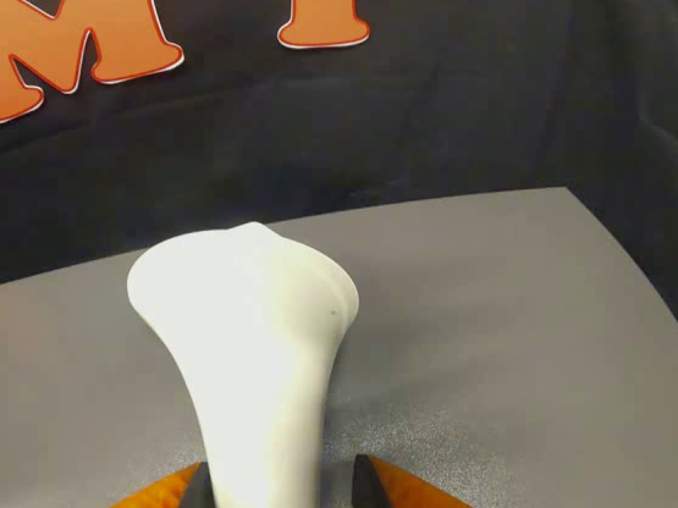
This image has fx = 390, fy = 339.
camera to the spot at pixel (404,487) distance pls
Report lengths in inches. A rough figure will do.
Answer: 4 in, roughly.
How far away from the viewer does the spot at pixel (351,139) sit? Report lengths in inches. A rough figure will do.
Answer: Looks like 31 in.
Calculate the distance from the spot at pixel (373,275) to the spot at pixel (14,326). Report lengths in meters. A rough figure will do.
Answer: approx 0.25 m
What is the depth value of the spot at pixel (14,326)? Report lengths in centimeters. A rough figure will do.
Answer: The camera is 20 cm from the spot at pixel (14,326).
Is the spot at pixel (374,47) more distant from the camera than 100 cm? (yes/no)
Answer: No
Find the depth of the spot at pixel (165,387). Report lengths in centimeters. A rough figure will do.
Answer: It's 17 cm away.
